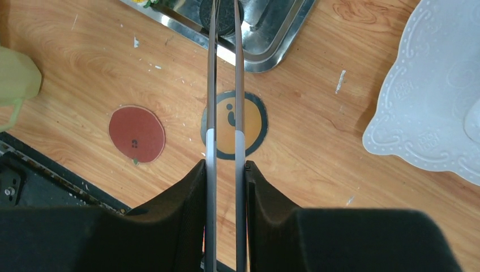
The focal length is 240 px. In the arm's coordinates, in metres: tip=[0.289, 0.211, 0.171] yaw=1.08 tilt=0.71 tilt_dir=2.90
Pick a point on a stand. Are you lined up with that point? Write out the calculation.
Stand: pixel (429, 102)
Where the gripper would land if lowered straight down: (259, 127)
Error right in the picture ≈ 0.178 m
Error up in the picture ≈ 0.033 m
Picture right, in the arm's axes = (cos(yaw), sin(yaw)) = (cos(1.08), sin(1.08)) = (0.471, 0.882)
Picture up, in the arm's axes = (-sin(yaw), cos(yaw)) = (-0.882, 0.471)
Move = error right * picture right + error up * picture up = 0.178 * (0.471, 0.882) + 0.033 * (-0.882, 0.471) = (0.055, 0.173) m
New position = tip + move = (0.289, 0.211) + (0.055, 0.173) = (0.344, 0.384) m
Length of the move = sqrt(0.055^2 + 0.173^2) = 0.182 m
Lined up (within 0.02 m)? 0.182 >= 0.02, so no
